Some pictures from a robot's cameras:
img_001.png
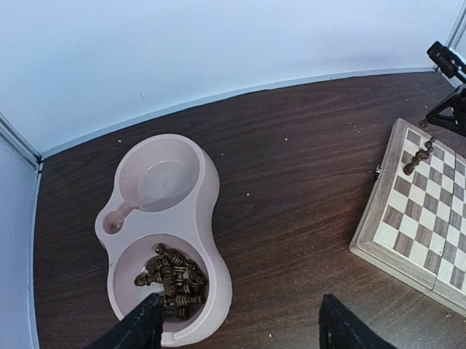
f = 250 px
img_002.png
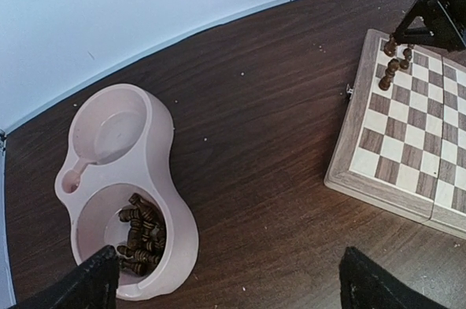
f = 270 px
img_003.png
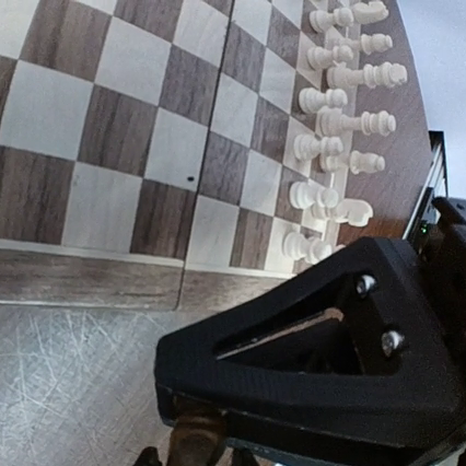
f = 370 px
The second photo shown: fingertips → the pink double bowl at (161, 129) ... 27.2 cm.
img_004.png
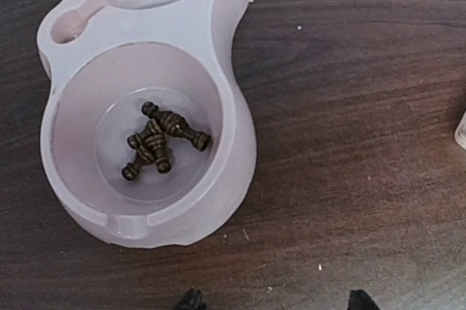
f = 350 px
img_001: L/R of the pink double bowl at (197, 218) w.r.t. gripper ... Left.
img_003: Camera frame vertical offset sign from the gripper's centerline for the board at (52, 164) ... Up.
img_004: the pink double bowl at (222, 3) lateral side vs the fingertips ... Left.
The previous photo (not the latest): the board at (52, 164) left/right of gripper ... Left.
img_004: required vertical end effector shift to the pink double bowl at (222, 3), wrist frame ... Up by 6.8 cm.
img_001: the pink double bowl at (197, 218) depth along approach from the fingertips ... 18.5 cm.
